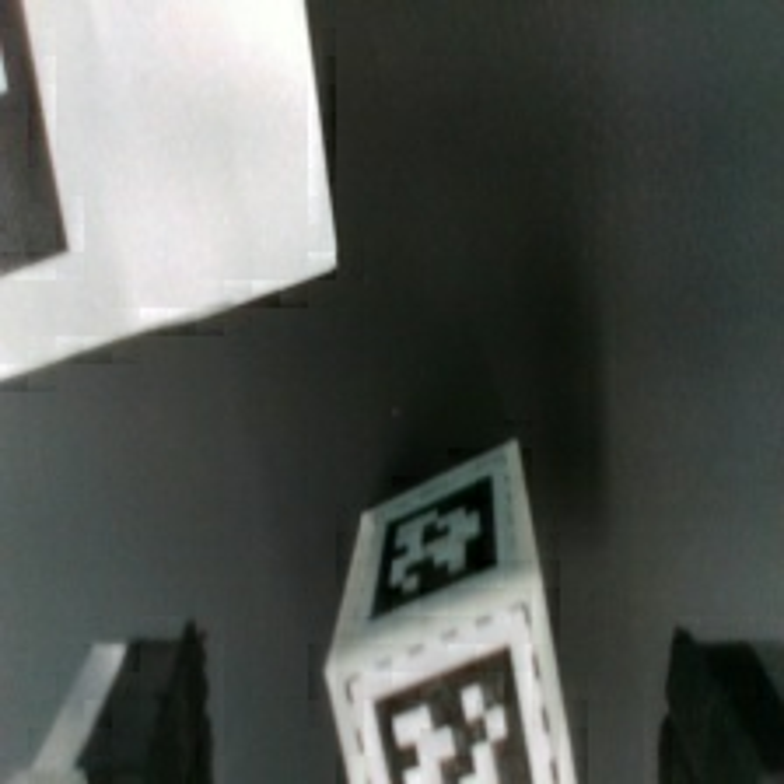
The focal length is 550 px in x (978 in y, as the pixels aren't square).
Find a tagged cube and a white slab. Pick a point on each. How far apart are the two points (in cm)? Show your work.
Tagged cube: pixel (442, 666), depth ≈ 7.7 cm
White slab: pixel (187, 134), depth ≈ 10.0 cm
Difference in the image plane ≈ 6.5 cm
Depth difference = 10.0 - 7.7 = 2.3 cm
Distance = √(difference in the image plane² + depth difference²) = √(6.5² + 2.3²) = 6.9 cm
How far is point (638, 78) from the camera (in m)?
0.092
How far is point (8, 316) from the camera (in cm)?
10.8
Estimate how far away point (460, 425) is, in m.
0.103
